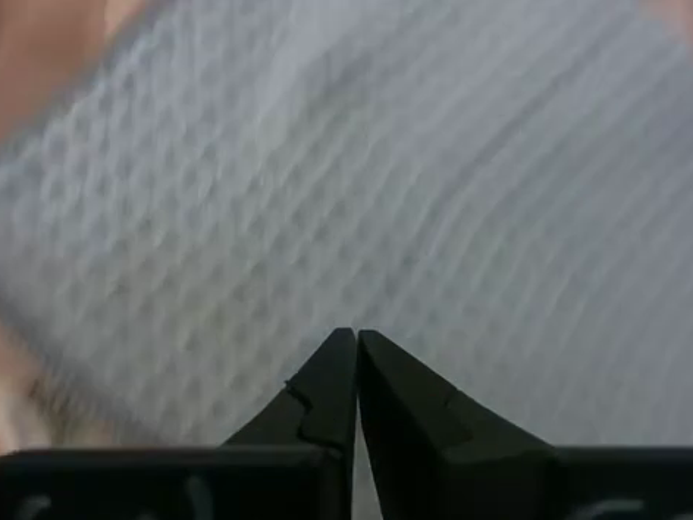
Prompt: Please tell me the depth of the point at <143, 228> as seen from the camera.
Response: 10.5 cm

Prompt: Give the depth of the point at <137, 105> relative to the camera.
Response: 10.6 cm

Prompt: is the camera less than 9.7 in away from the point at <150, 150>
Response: Yes

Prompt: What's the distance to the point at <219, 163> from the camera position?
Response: 11.0 cm

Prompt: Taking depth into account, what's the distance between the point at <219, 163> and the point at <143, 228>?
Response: 2.3 cm

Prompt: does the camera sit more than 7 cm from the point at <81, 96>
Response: Yes

